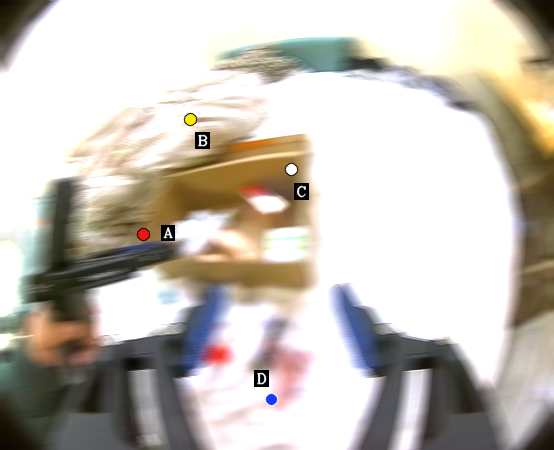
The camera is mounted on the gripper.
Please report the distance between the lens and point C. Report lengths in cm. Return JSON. {"result_cm": 34.5}
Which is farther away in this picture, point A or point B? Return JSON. {"result": "point B"}
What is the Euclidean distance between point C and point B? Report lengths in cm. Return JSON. {"result_cm": 28.5}
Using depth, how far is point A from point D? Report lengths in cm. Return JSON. {"result_cm": 32.8}
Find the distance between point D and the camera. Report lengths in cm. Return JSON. {"result_cm": 21.4}
